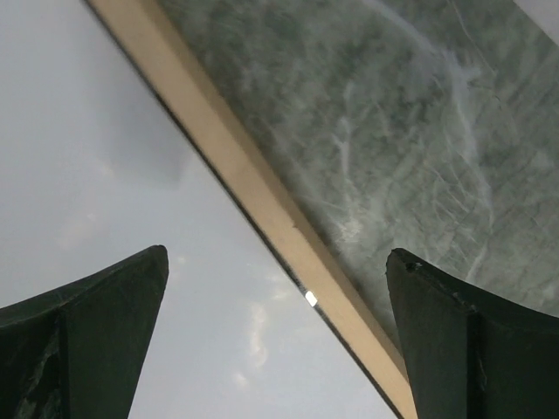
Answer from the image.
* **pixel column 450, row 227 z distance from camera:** 7.3 inches
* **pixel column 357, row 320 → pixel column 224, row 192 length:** 3.7 inches
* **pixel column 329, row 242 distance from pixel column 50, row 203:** 5.8 inches
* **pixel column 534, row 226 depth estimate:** 7.1 inches
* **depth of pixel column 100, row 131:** 7.2 inches
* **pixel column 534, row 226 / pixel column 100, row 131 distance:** 8.5 inches
